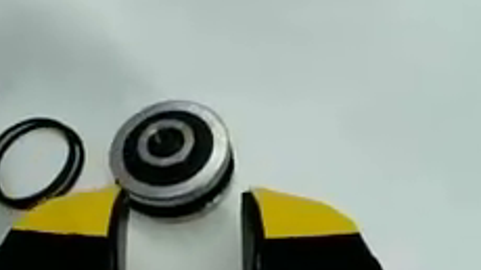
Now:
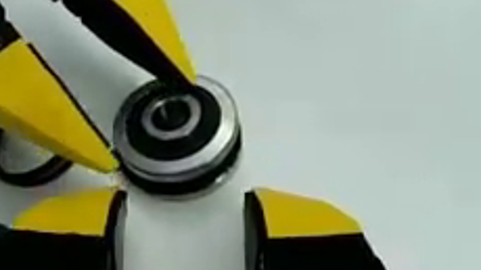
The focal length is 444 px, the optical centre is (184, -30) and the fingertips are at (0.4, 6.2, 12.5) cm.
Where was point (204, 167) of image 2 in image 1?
[198, 190]
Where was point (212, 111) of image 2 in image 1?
[204, 138]
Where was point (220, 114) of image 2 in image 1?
[213, 140]
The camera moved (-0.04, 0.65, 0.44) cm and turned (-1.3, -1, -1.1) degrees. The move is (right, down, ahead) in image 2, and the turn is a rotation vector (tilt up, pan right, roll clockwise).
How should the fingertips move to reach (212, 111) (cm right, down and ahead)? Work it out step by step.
In image 1: (204, 138)
Lens distortion: too large to triangulate
Depth ≈ 13.6 cm
Right of the camera ≈ 0.9 cm
Down from the camera ≈ 4.5 cm
Offset = (right, down, depth) - fingertips = (0.9, 4.5, 13.6) - (0.4, 6.2, 12.5) = (0.5, -1.7, 1.1) cm
If I closed now, would that point be between the fingertips? maybe
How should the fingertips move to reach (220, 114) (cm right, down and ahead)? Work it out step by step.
In image 1: (213, 140)
Lens distortion: too large to triangulate
Depth ≈ 13.6 cm
Right of the camera ≈ 1.2 cm
Down from the camera ≈ 4.6 cm
Offset = (right, down, depth) - fingertips = (1.2, 4.6, 13.6) - (0.4, 6.2, 12.5) = (0.8, -1.6, 1.1) cm
If I closed now, would that point be between the fingertips? maybe
